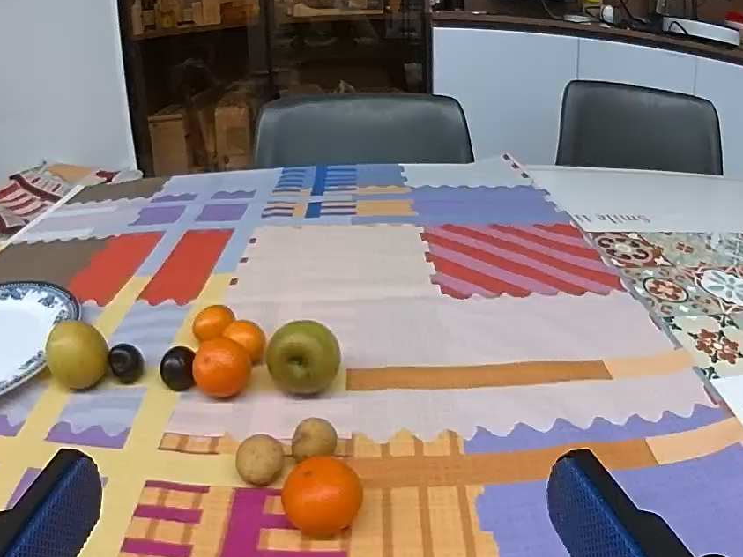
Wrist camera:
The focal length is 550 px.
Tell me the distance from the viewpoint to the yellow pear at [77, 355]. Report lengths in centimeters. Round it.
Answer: The camera is 35 cm from the yellow pear at [77, 355].
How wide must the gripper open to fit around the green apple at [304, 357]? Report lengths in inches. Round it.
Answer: Close to 2 in.
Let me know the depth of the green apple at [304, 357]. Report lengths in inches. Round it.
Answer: 13 in.
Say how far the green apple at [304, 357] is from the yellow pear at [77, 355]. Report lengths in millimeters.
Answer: I'd say 162 mm.
